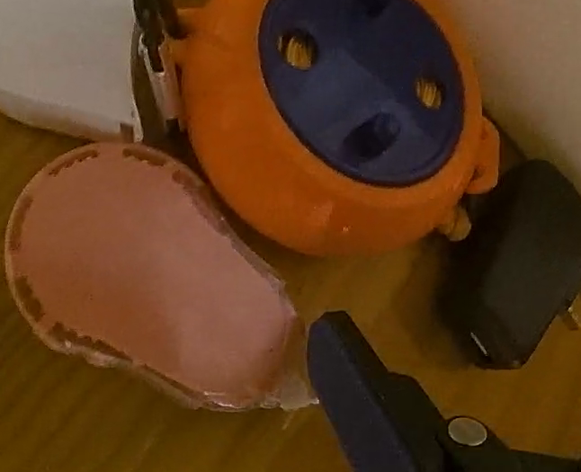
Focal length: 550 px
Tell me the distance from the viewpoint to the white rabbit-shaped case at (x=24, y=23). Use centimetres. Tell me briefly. 10.3 cm, roughly.
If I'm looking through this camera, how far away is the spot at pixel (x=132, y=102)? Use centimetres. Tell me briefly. Depth: 10.8 cm.
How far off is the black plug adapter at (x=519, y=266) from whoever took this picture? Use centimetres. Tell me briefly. Maybe 14.6 cm.
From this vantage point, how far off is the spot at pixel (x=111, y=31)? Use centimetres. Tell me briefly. Estimated at 10.8 cm.
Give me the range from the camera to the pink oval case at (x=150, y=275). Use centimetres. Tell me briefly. Somewhere near 11.1 cm.
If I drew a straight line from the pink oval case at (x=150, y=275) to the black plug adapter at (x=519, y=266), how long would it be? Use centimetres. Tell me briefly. My estimate is 10.0 cm.
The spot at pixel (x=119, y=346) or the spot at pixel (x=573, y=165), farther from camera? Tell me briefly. It's the spot at pixel (x=573, y=165).
